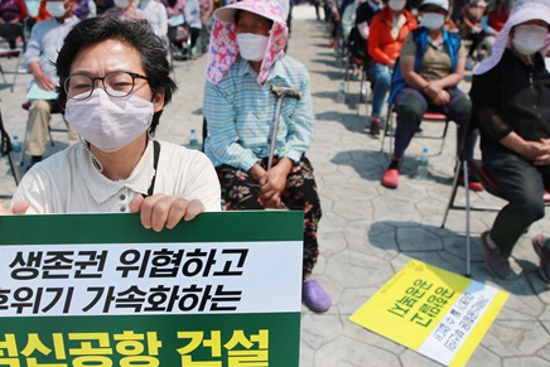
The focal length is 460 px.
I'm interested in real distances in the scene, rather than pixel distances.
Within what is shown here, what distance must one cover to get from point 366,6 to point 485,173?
4947 mm

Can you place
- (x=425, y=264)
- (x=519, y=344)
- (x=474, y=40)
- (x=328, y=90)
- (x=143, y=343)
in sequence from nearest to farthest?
(x=143, y=343)
(x=519, y=344)
(x=425, y=264)
(x=328, y=90)
(x=474, y=40)

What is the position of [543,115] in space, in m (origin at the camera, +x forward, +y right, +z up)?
(3.58, 2.00, 0.51)

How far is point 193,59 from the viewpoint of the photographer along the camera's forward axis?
12.0 metres

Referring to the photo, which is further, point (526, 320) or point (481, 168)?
point (481, 168)

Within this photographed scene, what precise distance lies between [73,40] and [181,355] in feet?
3.68

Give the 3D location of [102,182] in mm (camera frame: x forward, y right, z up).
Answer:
(1668, -631, 5)

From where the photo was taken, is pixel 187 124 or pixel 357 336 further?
pixel 187 124

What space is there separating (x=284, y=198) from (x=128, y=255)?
202 centimetres

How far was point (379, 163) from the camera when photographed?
18.8ft

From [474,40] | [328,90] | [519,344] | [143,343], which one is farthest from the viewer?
[474,40]

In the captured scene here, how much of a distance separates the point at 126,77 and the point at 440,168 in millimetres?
4746

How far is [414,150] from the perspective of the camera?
6.15 m

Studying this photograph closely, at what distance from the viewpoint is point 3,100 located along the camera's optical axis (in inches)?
312

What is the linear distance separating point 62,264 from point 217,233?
416 millimetres

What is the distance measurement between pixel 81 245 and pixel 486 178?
10.7 ft

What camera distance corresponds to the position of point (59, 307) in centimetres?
121

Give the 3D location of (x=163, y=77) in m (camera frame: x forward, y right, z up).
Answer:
(1.76, -0.43, 0.40)

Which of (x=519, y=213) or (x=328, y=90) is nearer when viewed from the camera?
(x=519, y=213)

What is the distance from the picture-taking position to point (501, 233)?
11.3 feet

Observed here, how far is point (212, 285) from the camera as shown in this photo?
1.24 metres

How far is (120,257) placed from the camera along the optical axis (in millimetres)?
1188

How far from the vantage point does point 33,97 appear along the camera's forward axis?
4.91 metres
